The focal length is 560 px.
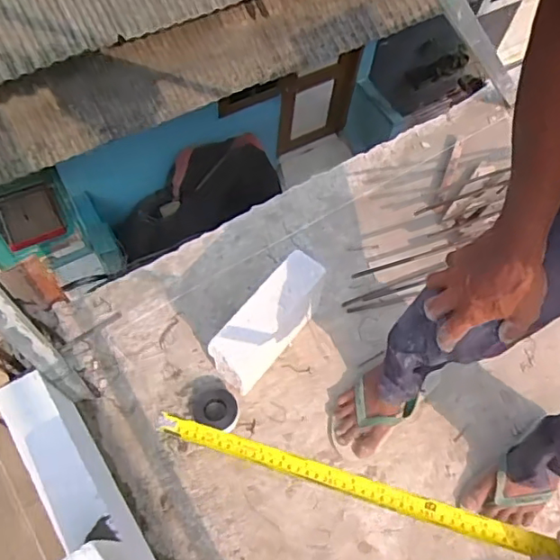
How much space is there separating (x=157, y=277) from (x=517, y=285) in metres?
0.841

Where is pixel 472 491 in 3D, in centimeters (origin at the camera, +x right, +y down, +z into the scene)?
(35.3, 38.7, 102.6)

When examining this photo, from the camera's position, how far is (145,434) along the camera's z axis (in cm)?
109.4

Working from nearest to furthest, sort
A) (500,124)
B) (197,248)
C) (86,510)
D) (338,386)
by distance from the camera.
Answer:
1. (86,510)
2. (338,386)
3. (197,248)
4. (500,124)

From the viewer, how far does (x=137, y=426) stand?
109.9 centimetres

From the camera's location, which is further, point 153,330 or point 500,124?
point 500,124

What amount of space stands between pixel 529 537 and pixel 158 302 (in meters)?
0.872

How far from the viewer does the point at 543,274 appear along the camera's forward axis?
1.814ft

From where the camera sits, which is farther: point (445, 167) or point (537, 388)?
point (445, 167)

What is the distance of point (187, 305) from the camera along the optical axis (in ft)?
3.878

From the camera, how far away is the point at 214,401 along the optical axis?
109.7 centimetres

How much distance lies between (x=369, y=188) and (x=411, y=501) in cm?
90.9

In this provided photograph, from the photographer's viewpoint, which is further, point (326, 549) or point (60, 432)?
point (326, 549)

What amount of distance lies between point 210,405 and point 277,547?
28.4cm

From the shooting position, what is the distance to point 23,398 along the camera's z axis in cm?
89.1

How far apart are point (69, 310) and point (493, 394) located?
89.3 centimetres

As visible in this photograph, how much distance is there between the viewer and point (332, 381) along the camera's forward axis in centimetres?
112.7

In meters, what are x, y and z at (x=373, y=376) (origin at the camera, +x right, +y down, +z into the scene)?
(0.187, 0.194, 1.120)

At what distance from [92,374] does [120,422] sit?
11.3 cm

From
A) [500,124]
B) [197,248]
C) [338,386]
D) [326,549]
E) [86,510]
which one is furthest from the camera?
[500,124]

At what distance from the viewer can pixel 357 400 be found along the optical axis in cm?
105.9

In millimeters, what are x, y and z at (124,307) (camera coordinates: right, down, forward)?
(-333, 59, 1197)

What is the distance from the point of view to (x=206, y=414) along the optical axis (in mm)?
1088
